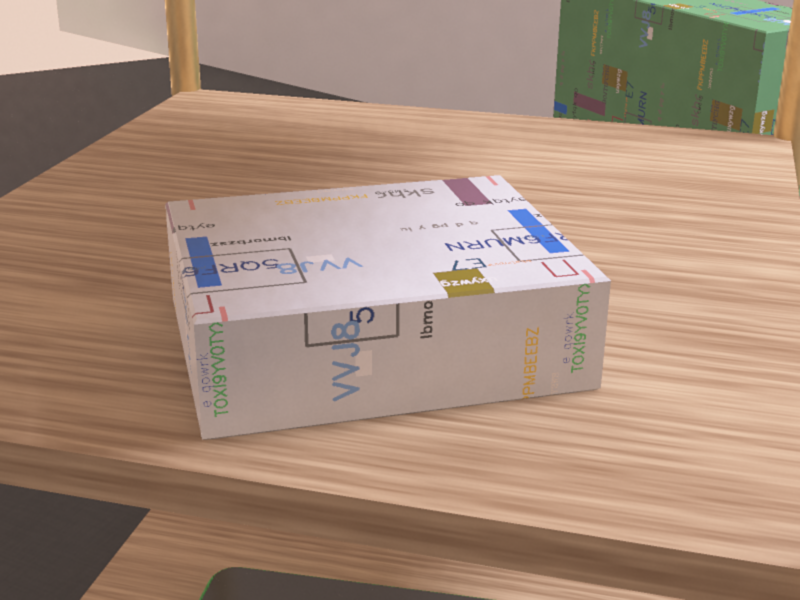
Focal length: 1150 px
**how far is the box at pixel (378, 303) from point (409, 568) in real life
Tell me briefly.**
~10.9 inches

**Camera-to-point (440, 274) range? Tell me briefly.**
It's about 10.4 inches away.

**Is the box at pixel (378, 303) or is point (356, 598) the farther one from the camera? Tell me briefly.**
It's point (356, 598).

